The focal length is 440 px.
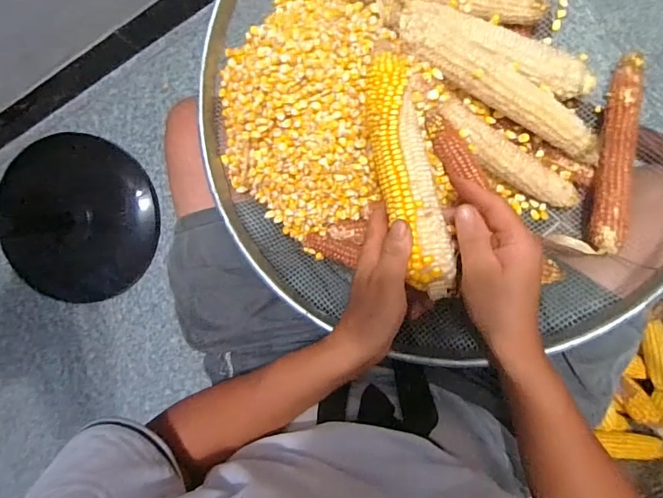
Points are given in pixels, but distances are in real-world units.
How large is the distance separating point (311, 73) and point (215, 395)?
326 millimetres

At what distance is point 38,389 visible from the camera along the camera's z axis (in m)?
0.96

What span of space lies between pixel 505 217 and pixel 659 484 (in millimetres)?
706

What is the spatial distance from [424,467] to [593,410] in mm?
242

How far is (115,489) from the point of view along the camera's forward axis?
28.5cm

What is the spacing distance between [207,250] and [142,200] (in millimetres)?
594

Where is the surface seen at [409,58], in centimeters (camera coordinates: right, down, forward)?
(7.5, -18.3, 42.3)

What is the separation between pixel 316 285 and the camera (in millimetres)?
490

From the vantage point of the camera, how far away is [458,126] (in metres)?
0.43

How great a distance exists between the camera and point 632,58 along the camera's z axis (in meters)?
0.44

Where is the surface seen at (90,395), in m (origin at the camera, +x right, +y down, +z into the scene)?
(-0.521, 0.317, 0.953)

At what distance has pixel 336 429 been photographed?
1.248 ft

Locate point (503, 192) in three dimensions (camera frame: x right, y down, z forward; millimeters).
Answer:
(193, -64, 493)

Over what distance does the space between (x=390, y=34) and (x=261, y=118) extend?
155 millimetres

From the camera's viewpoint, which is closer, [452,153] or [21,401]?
[452,153]

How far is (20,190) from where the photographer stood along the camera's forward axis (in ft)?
3.03

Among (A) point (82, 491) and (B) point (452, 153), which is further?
(B) point (452, 153)

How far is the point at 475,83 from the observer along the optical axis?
426mm

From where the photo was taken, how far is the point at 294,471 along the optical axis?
0.31 m

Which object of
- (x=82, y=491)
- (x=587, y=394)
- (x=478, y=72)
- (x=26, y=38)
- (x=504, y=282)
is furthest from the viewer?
(x=26, y=38)

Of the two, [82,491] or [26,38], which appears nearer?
[82,491]

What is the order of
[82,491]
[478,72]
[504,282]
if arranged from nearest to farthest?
[82,491] → [504,282] → [478,72]

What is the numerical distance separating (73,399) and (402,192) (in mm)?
929
